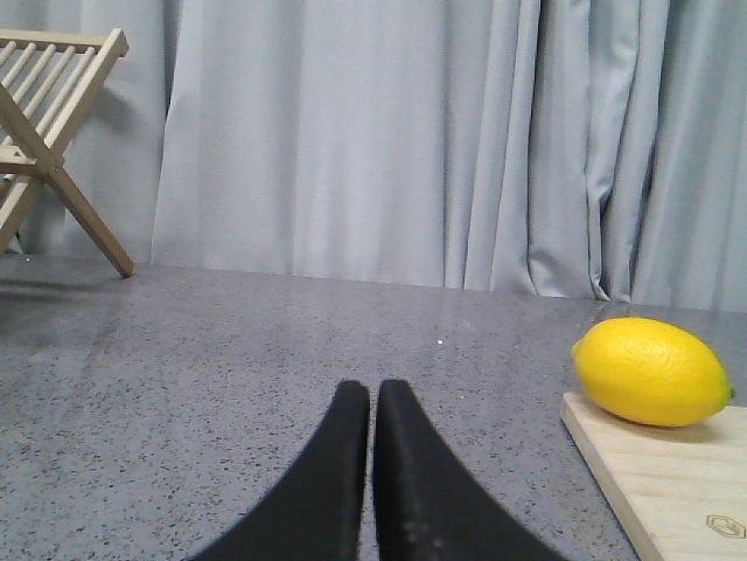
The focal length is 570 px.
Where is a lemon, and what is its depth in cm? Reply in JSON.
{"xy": [653, 369], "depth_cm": 33.7}
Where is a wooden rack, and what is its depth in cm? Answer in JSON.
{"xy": [53, 130], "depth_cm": 53.5}
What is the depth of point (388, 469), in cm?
9.0
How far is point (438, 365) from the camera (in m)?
0.483
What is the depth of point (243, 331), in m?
0.526
